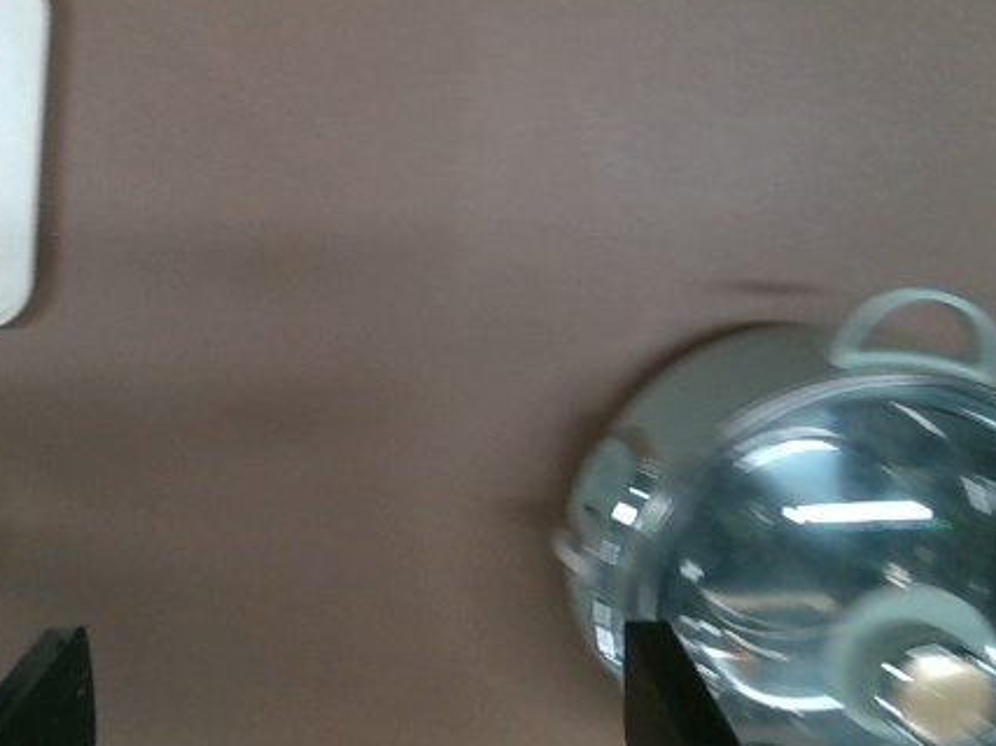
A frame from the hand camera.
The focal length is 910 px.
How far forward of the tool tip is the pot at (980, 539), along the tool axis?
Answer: About 0.289 m
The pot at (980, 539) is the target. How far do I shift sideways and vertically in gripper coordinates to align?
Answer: Right by 0.305 m; down by 0.093 m
